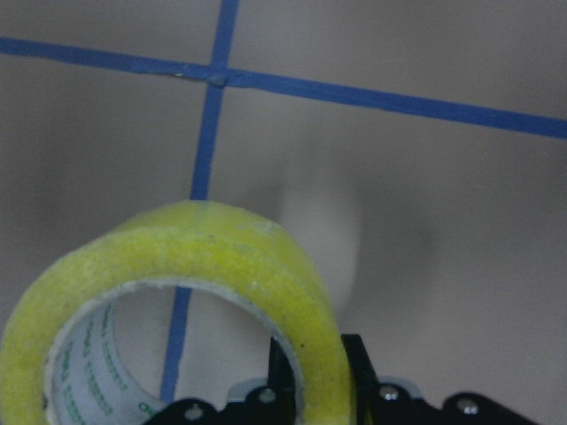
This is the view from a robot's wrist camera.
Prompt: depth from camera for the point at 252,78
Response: about 23.1 cm

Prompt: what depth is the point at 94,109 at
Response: about 24.1 cm

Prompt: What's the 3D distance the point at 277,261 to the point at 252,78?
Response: about 14.6 cm

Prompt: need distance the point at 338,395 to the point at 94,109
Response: about 20.9 cm

